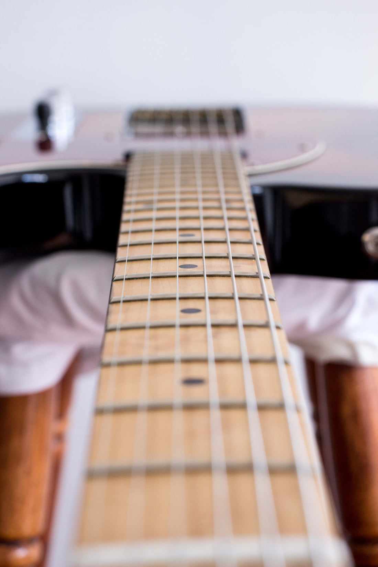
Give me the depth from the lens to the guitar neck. About 293 mm
